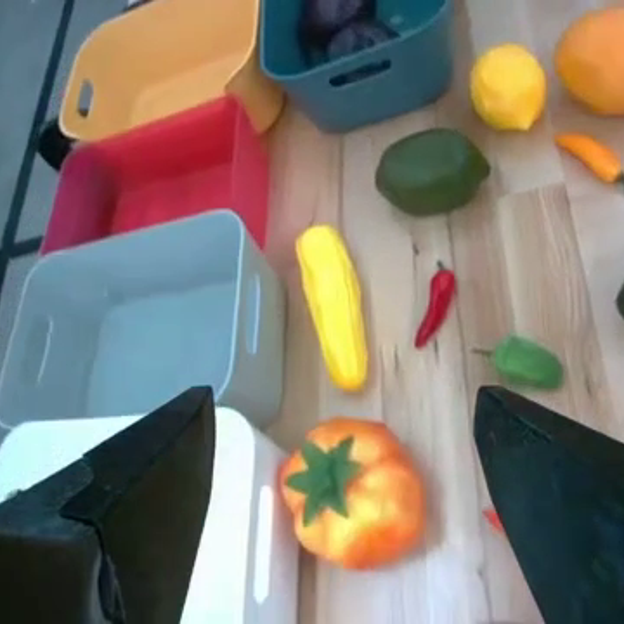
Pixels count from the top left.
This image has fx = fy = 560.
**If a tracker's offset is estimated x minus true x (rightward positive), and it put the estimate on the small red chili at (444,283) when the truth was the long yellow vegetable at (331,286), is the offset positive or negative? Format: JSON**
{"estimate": "positive"}

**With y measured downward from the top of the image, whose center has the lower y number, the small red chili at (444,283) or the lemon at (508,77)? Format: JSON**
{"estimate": "the lemon"}

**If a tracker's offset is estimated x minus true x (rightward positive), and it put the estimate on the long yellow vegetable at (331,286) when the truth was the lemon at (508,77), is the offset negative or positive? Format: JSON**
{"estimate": "negative"}

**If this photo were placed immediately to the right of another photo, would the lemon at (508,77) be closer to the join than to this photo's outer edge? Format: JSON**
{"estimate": "no"}

